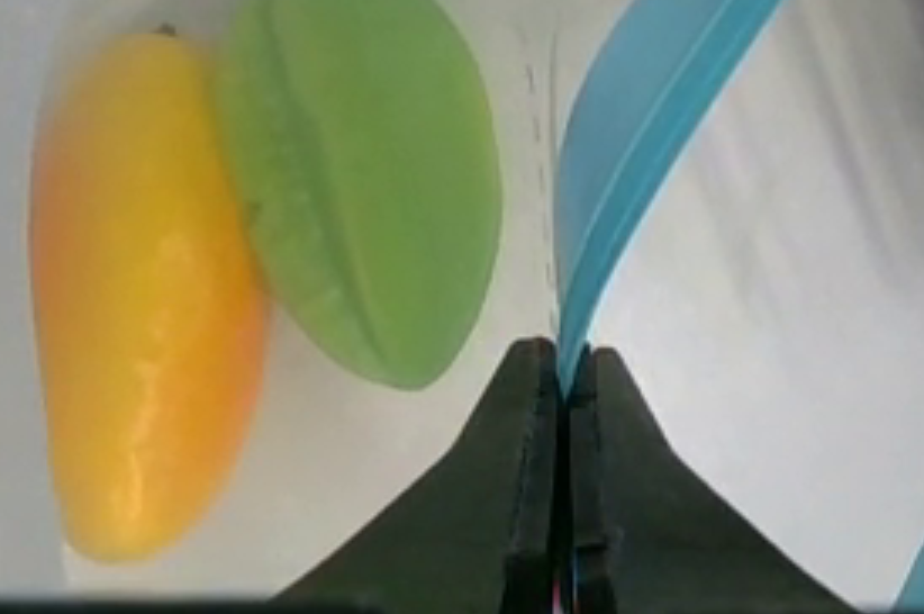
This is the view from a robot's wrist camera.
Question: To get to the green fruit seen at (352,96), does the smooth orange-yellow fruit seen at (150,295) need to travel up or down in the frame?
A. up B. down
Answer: A. up

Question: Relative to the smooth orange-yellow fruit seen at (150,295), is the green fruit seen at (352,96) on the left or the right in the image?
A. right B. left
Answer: A. right

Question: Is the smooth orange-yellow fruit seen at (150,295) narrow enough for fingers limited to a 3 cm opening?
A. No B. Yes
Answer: A. No

